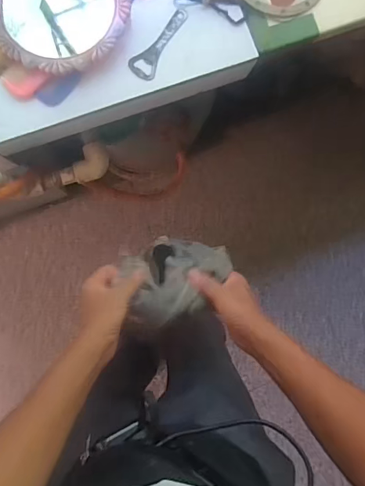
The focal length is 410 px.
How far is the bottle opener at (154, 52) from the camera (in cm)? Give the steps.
Edges: (187, 13), (132, 72)
Real size ≈ 10.4 cm
Size in the image = √((187 - 132)² + (72 - 13)²) = 81 px
Distance from the camera = focal length · real size / size in the image = 410 · 10.4 / 81 = 52.6 cm
